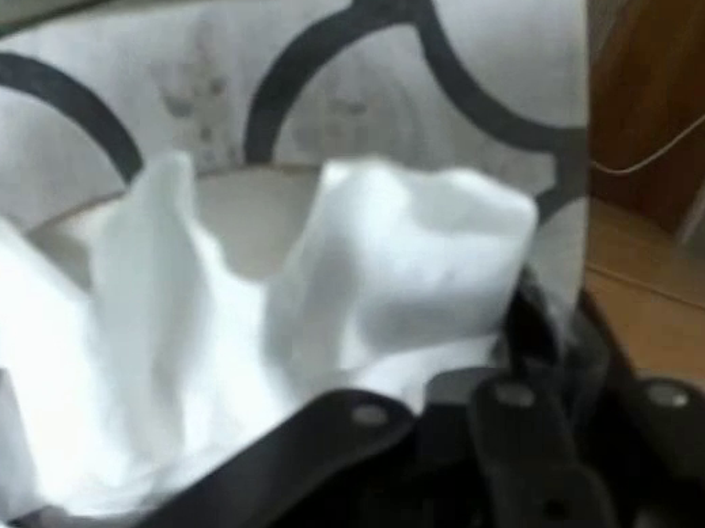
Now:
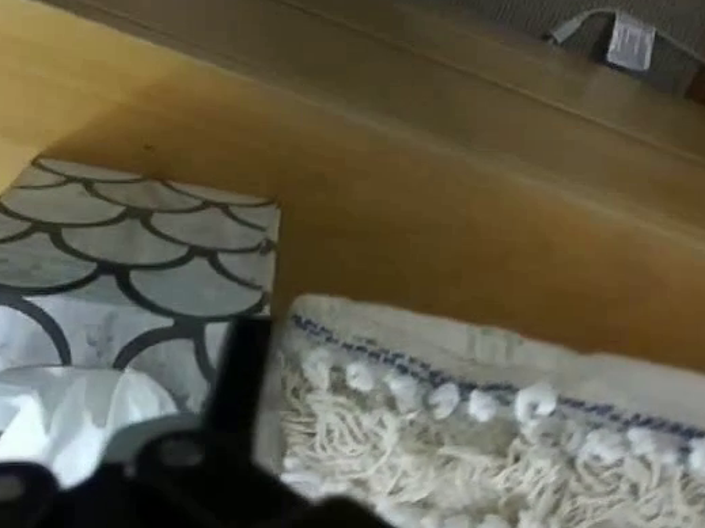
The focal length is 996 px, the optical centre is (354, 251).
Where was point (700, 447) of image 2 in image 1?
out of view
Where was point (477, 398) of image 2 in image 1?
out of view
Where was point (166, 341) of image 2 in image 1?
out of view
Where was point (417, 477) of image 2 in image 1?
out of view
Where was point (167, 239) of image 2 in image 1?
hidden
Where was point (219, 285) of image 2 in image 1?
hidden
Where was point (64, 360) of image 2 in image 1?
out of view
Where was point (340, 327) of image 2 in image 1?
out of view
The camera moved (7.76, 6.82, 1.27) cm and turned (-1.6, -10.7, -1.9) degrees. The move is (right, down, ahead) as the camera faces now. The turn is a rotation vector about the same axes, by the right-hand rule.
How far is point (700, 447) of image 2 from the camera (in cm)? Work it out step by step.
Same point in image 1: out of view, so can't triangulate
Depth by eye ≈ 37.8 cm
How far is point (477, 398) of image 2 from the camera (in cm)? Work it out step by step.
Same point in image 1: out of view, so can't triangulate
Depth by eye ≈ 36.7 cm
